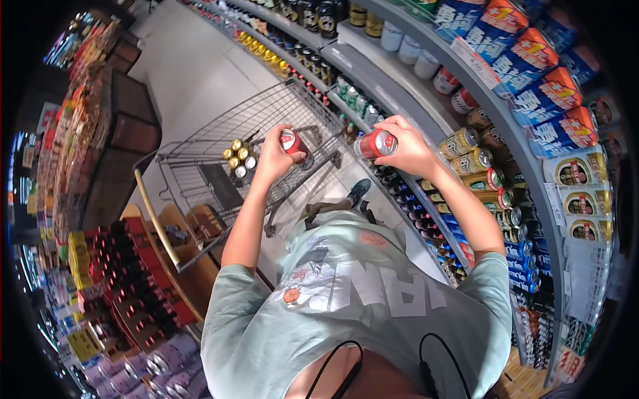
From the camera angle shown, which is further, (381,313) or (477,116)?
(477,116)

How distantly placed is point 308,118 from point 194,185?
2.191 feet

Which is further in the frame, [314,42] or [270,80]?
[270,80]

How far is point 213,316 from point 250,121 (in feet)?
2.970

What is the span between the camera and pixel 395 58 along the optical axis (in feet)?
1.588

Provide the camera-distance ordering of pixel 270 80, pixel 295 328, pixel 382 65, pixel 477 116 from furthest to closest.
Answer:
pixel 270 80 → pixel 382 65 → pixel 477 116 → pixel 295 328

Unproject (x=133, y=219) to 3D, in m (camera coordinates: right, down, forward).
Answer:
(-0.930, 0.067, 0.690)

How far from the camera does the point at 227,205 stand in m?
0.827

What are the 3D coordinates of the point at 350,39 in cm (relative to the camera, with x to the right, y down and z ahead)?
(10.4, -59.2, 54.0)

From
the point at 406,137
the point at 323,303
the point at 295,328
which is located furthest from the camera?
the point at 406,137

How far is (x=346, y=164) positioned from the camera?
1462 millimetres

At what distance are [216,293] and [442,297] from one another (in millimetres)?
387

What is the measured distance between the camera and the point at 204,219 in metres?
1.282

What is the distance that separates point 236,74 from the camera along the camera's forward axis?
152.6 centimetres

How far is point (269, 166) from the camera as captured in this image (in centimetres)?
40.0

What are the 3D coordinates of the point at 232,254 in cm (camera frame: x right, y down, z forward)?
(-18.4, 10.0, 38.8)

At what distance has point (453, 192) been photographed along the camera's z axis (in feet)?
1.032

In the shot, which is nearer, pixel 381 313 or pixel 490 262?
pixel 381 313

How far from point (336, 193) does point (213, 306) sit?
1.263 meters

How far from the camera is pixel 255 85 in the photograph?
1.464 m

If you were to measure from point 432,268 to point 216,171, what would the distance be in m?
1.608

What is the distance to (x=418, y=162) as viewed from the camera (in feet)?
1.075

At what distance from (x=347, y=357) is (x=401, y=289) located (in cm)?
13.9
